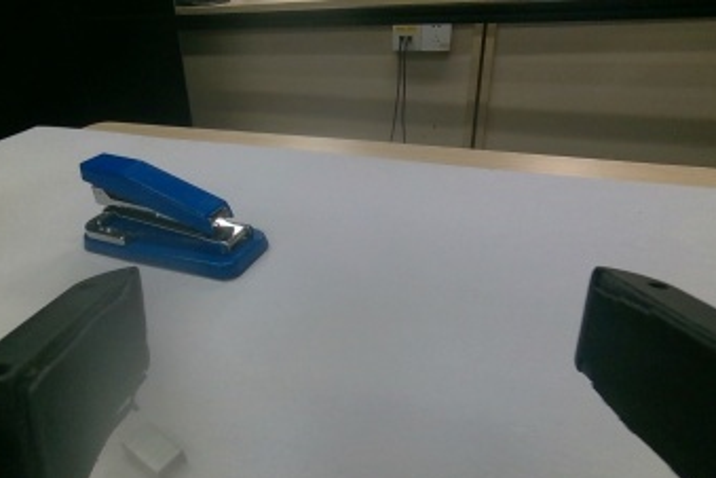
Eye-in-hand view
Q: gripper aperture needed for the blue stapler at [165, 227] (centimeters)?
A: About 5.6cm.
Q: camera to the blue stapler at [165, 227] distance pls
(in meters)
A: About 0.301m.
